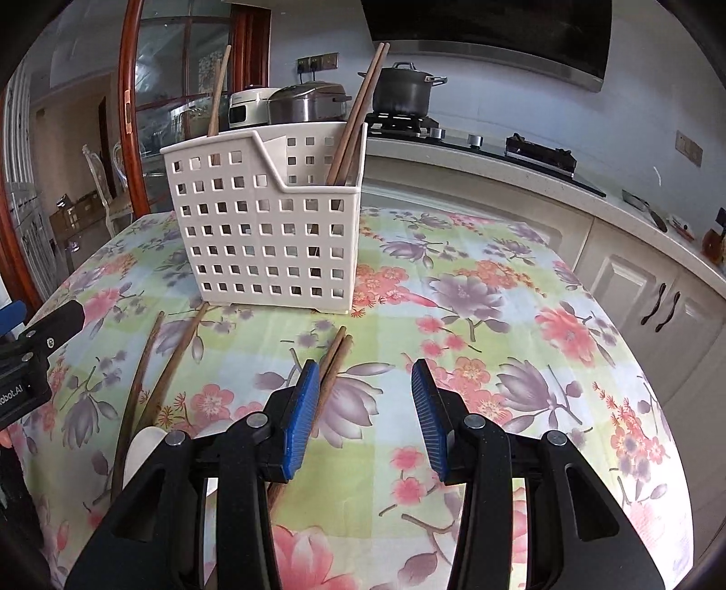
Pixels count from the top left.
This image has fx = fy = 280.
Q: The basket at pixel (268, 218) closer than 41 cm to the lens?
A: Yes.
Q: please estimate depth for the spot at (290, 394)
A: It's roughly 9.2 cm from the lens.
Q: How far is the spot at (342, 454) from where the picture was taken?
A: Close to 14.2 cm.
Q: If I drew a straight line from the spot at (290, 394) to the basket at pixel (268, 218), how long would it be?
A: Just about 13.2 cm.
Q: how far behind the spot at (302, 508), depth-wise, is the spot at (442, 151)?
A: Looks like 41.0 cm.
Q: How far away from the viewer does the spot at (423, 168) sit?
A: Close to 58.3 cm.
